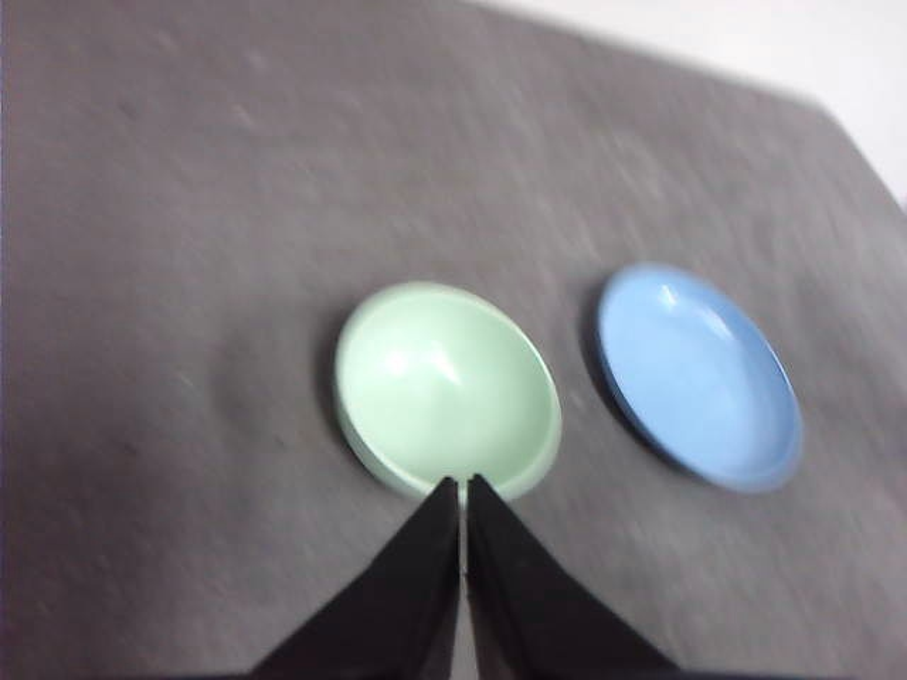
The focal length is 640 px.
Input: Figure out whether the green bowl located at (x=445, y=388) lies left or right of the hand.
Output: left
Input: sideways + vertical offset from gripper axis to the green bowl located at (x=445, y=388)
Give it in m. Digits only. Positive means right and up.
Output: [-0.013, -0.104]
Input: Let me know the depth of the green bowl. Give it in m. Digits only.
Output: 0.416
